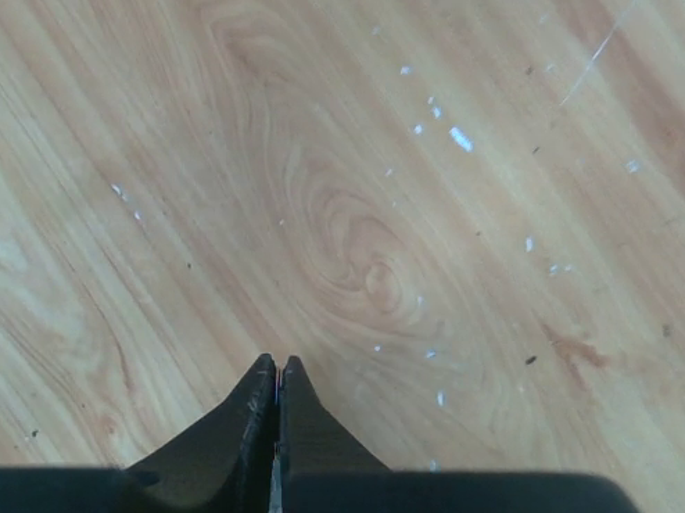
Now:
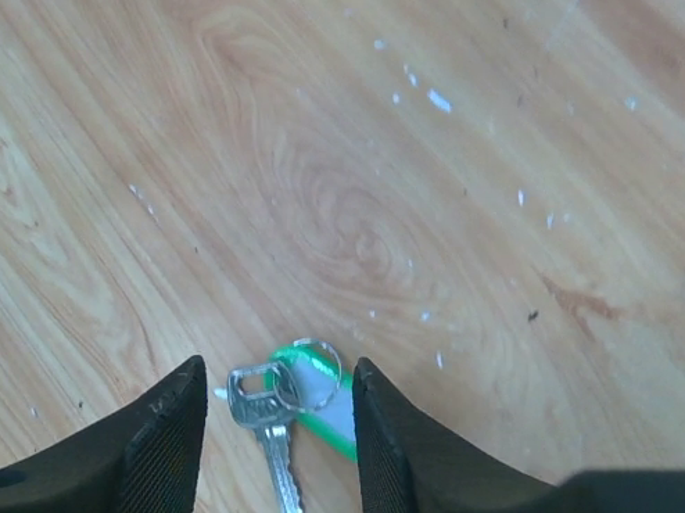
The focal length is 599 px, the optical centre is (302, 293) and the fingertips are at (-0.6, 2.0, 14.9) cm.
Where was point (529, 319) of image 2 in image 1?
[526, 363]
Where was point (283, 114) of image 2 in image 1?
[299, 128]
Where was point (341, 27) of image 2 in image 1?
[368, 44]
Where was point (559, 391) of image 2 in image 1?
[548, 432]
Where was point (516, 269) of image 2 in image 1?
[519, 314]
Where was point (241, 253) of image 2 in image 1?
[241, 273]
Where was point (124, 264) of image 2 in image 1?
[100, 274]
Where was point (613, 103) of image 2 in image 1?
[617, 164]
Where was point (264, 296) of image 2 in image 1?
[263, 321]
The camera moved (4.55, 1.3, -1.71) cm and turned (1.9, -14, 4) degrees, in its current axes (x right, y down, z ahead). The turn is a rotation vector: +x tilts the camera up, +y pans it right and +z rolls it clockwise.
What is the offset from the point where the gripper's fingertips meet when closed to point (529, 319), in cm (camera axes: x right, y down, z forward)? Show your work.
Same point in image 1: (526, 363)
Lens distortion: small
Corrected for the turn = (526, 363) rotated by (-1.9, 14, -4) degrees = (721, 371)
Disparity in x = 721 − 529 = 192 px
Pixels from centre = 721 − 302 = 419 px
Depth = (focal length × move right − pixels from centre × move ahead) ÷ disparity = (599 × 4.55 − 419 × (-1.71)) ÷ 192 = (2725.45 − (-716.49)) ÷ 192 = 3441.94 ÷ 192 = 17.9 cm
Right of the camera = (x − centre x) × depth ÷ focal length = (529 − 302) × 17.9 ÷ 599 = 6.8 cm
Down from the camera = (y − centre y) × depth ÷ focal length = (319 − 293) × 17.9 ÷ 599 = 0.8 cm
From the fingertips = (right, down, depth) − fingertips = (6.8, 0.8, 17.9) − (-0.6, 2.0, 14.9) = (7.4, -1.2, 3.0) cm
Would closing now pinch that exact spot? no
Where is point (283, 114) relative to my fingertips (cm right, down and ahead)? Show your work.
Same point in image 1: (299, 128)
Lens distortion: small
Corrected for the turn = (299, 128) rotated by (-1.9, 14, -4) degrees = (436, 141)
Disparity in x = 436 − 283 = 153 px
Pixels from centre = 436 − 302 = 134 px
Depth = (focal length × move right − pixels from centre × move ahead) ÷ disparity = (599 × 4.55 − 134 × (-1.71)) ÷ 153 = (2725.45 − (-229.14)) ÷ 153 = 2954.59 ÷ 153 = 19.3 cm
Right of the camera = (x − centre x) × depth ÷ focal length = (283 − 302) × 19.3 ÷ 599 = -0.6 cm
Down from the camera = (y − centre y) × depth ÷ focal length = (114 − 293) × 19.3 ÷ 599 = -5.8 cm
From the fingertips = (right, down, depth) − fingertips = (-0.6, -5.8, 19.3) − (-0.6, 2.0, 14.9) = (0.0, -7.8, 4.4) cm
Would closing now pinch that exact spot? no
